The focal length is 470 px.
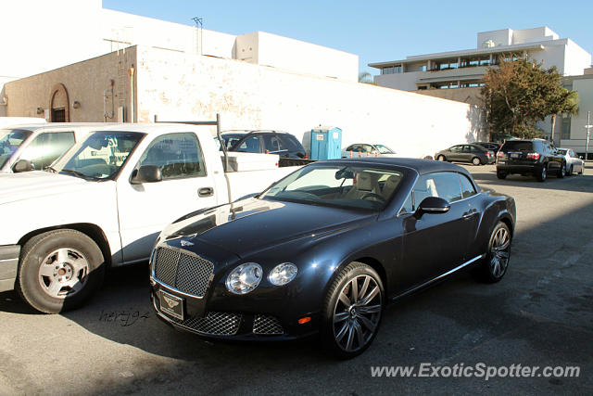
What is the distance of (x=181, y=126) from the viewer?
221 inches

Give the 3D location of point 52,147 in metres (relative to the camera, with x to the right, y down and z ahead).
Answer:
(-3.58, -0.73, 6.97)

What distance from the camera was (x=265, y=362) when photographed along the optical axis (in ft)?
11.9

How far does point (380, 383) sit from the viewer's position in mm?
3348

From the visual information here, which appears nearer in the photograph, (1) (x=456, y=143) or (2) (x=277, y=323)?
(2) (x=277, y=323)

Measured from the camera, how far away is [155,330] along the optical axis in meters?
4.19

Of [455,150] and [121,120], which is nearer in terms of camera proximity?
[121,120]

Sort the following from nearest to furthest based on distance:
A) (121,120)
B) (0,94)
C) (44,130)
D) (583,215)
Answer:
1. (44,130)
2. (583,215)
3. (121,120)
4. (0,94)

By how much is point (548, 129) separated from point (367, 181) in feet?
175

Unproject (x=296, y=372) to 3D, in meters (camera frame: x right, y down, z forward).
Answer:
(0.00, 1.27, 3.47)

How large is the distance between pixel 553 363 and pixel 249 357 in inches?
93.0

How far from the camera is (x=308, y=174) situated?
524 cm

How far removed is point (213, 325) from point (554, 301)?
3.80 metres

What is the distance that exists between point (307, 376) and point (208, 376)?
0.71m

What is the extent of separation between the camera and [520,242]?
8.16 meters

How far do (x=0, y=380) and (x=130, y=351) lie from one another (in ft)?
2.88

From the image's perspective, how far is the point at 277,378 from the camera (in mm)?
3377

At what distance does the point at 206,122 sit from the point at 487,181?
52.3 ft

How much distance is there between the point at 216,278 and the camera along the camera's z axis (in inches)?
132

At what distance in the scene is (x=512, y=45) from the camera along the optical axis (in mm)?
74062

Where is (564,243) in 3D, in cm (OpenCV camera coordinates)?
(458, 78, 812)

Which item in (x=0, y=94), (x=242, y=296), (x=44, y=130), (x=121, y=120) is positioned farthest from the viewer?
(x=0, y=94)
